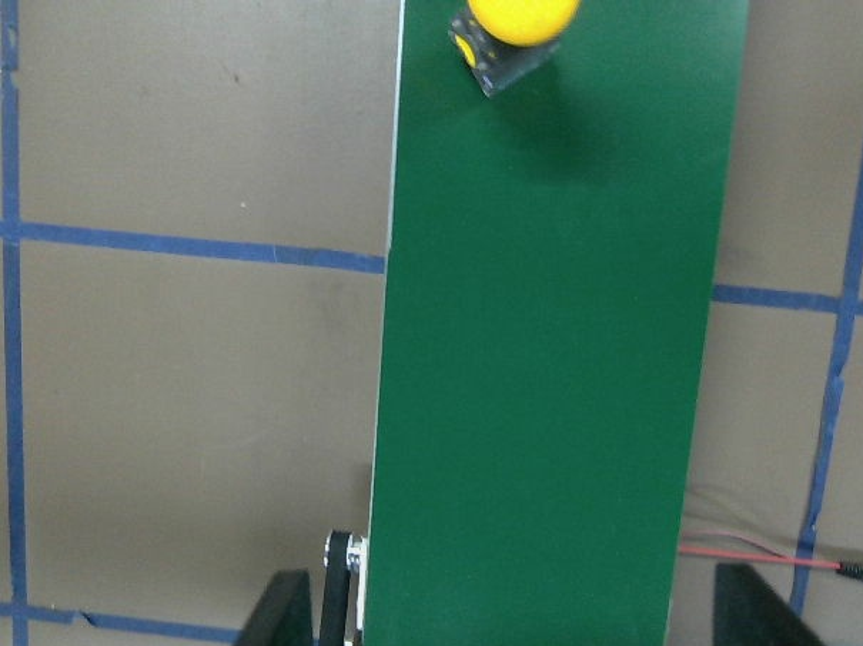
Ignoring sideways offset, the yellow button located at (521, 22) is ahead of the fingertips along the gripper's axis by 2 inches.
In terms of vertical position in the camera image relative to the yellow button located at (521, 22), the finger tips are further down.
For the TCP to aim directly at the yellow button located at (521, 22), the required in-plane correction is 0 inches right and 6 inches up.
